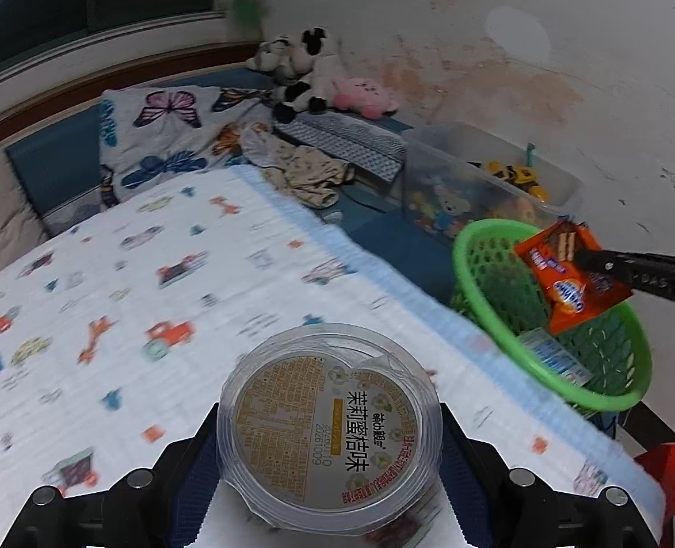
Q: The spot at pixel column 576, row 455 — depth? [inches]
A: 7.6 inches, roughly.
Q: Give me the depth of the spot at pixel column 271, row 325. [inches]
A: 10.7 inches.
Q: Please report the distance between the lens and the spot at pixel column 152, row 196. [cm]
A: 42.7 centimeters, roughly.
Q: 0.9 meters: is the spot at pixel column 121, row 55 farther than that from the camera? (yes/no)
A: Yes.
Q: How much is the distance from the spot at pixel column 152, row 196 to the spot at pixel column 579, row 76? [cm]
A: 98.2 centimeters
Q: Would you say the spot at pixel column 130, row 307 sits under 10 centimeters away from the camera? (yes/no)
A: No.
